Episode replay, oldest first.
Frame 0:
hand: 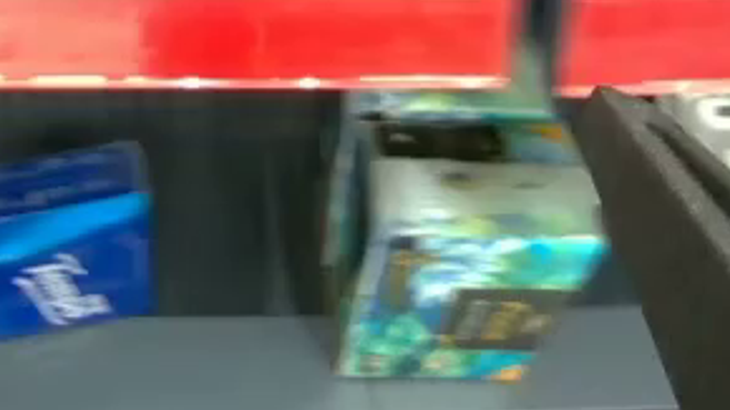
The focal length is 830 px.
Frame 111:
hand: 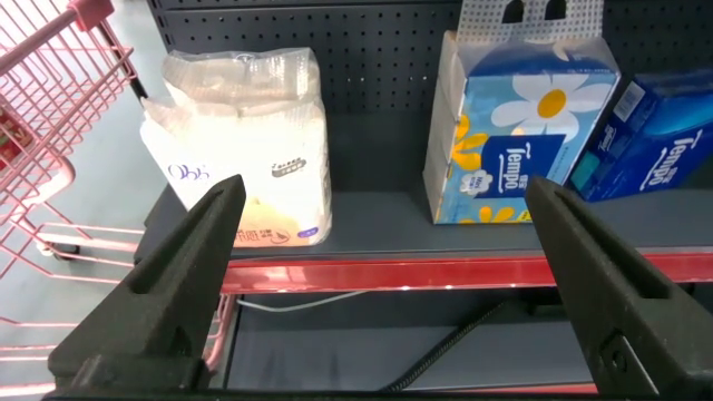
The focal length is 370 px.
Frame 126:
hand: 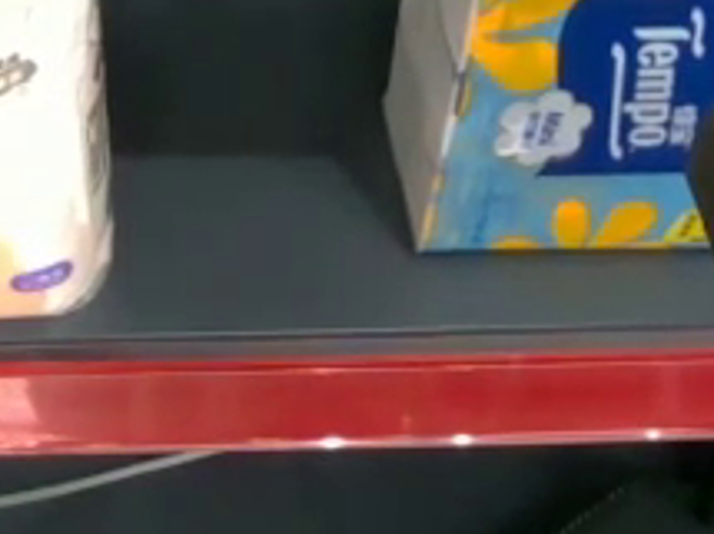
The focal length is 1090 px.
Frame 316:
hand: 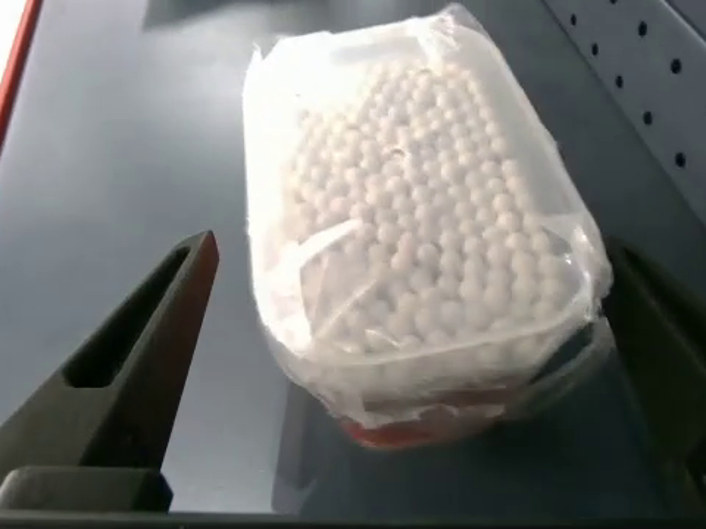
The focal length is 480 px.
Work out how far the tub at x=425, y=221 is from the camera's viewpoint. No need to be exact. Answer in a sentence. It's roughly 9 cm from the lens.
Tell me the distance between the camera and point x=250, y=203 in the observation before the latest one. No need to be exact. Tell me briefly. Roughly 46 cm from the viewpoint.
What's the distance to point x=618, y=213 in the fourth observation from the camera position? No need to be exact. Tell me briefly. About 18 cm from the camera.
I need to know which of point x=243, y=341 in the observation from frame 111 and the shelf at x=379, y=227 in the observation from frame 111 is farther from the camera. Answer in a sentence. Point x=243, y=341 in the observation from frame 111 is the farther one.
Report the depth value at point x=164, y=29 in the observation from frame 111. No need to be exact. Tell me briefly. Around 52 cm.
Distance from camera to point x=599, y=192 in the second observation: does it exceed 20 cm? yep
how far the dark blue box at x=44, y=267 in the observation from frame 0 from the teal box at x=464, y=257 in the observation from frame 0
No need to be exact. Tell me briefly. Around 28 cm.
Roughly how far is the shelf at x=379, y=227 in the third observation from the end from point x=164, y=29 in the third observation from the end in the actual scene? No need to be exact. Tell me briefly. Roughly 41 cm in a straight line.
